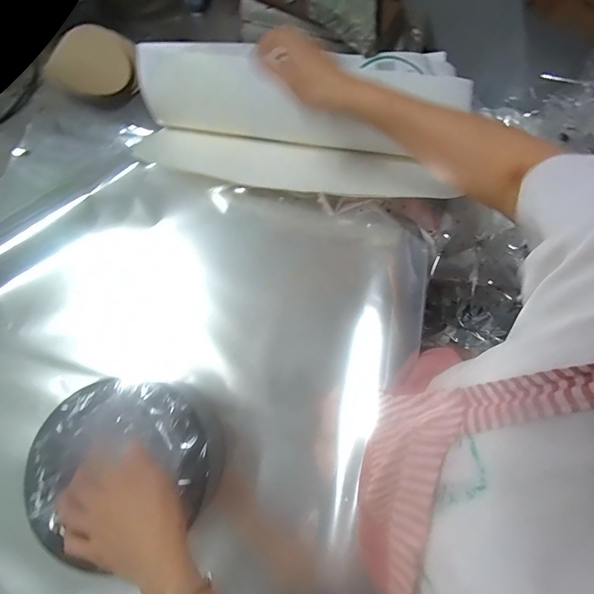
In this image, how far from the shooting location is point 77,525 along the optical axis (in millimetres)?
356

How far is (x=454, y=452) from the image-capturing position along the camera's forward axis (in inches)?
9.52

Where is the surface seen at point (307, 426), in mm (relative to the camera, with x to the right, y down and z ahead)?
(16, 191, 524)

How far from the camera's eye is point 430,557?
237 millimetres

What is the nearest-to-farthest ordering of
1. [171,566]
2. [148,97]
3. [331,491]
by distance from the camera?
[171,566]
[331,491]
[148,97]

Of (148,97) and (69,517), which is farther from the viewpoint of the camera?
(148,97)

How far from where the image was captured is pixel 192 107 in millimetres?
565

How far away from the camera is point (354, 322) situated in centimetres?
58.2

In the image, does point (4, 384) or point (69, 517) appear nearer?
point (69, 517)

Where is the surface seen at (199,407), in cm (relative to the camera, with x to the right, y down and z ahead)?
(-13.4, 15.1, 48.6)

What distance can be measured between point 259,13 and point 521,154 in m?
0.54

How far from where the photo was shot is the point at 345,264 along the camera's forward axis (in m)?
0.58

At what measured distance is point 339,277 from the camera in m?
0.59

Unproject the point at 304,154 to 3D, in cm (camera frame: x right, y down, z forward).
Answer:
(1.2, -23.3, 58.1)

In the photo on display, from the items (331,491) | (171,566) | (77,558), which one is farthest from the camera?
(331,491)

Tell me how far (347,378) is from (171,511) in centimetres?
30.8

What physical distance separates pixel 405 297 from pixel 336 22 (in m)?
0.46

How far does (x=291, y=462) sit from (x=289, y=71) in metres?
0.51

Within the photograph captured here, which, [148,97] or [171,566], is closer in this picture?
[171,566]

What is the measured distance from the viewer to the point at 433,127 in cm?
38.7

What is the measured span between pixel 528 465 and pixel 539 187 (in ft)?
0.76

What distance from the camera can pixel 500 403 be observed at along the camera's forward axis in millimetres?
228

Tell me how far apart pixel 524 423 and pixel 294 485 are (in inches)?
13.94
